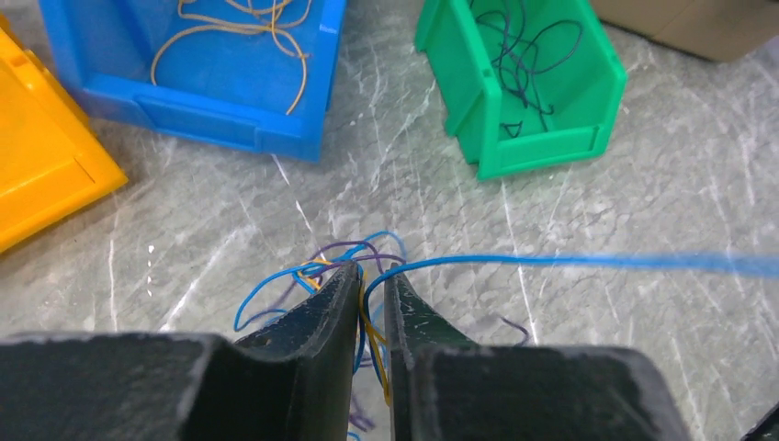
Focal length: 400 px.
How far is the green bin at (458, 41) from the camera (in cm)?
30.6
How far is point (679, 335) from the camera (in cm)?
32.6
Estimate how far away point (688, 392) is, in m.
0.311
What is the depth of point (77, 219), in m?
0.258
